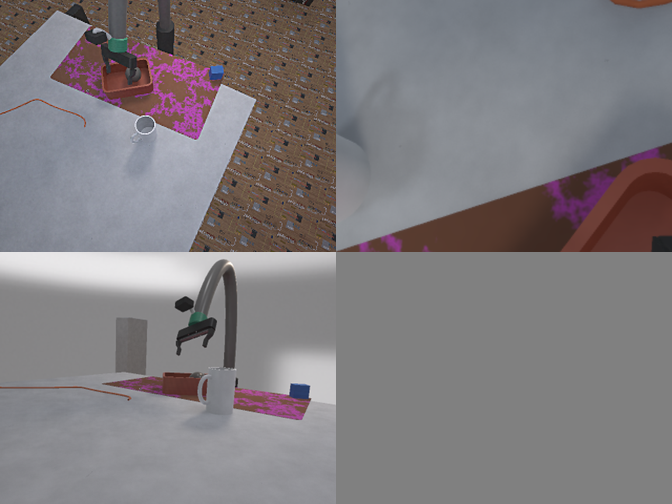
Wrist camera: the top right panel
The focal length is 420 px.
Is it the point at [603, 244] or the point at [403, 144] that's farther from the camera? point at [403, 144]
Is it the point at [343, 5] or the point at [507, 235] that's farther from the camera? point at [343, 5]
How distant is the point at [584, 149] from the point at [444, 119] (metres)? Just the number. 0.109
Depth estimate for the point at [669, 52], please. Report lengths in metres. Just the number. 0.293
From this vantage point, how far off is the point at [444, 119] (metres)? Just the number. 0.322
At what distance from the camera does the point at [584, 149] appear (metres)? Just the number. 0.287
Could you work out the distance between the point at [403, 144] and the point at [507, 235] (metres)? Just the number. 0.108
I'm wondering how far the point at [669, 52] is from the point at [343, 5]. Report lengths in metres. Just the number. 0.284
